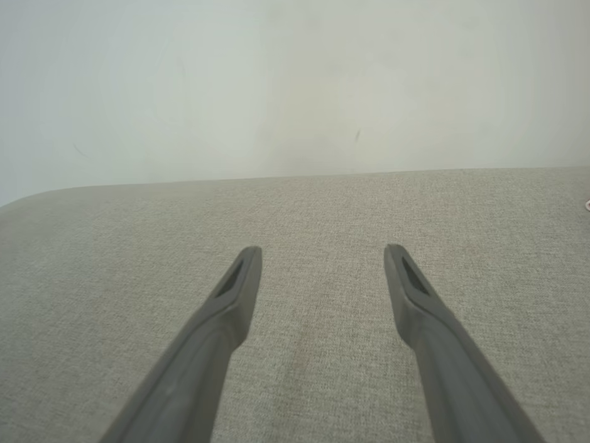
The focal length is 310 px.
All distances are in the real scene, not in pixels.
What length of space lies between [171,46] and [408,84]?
1.199ft

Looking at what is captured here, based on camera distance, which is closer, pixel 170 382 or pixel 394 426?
pixel 170 382

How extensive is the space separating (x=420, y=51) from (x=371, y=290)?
1.211 ft

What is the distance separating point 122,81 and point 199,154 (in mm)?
168

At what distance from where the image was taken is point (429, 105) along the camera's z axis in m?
0.429

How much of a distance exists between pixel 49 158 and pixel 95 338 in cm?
70.4

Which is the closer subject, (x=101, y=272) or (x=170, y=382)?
(x=170, y=382)

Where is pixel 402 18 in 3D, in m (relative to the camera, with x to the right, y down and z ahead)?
(0.137, -0.258, 0.394)

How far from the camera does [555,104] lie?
37.3 cm

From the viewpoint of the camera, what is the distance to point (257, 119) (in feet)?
1.728

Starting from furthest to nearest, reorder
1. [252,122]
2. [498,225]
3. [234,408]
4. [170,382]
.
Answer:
[252,122]
[498,225]
[234,408]
[170,382]

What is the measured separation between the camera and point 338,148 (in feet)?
1.657

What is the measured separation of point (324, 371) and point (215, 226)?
17.7 cm

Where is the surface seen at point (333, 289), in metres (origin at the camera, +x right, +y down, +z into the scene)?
(0.023, 0.041, 0.182)

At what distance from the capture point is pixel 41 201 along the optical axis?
18.32 inches

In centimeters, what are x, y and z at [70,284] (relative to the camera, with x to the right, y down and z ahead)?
(-16.8, 4.8, 24.7)

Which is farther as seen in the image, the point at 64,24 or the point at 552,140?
the point at 64,24

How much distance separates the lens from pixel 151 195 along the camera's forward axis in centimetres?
38.7

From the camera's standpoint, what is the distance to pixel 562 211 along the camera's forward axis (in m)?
0.205

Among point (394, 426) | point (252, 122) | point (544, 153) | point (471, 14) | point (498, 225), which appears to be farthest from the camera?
point (252, 122)

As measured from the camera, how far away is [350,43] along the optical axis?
42.9cm

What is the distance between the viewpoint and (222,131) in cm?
55.8

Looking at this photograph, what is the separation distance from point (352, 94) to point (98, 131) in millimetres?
495
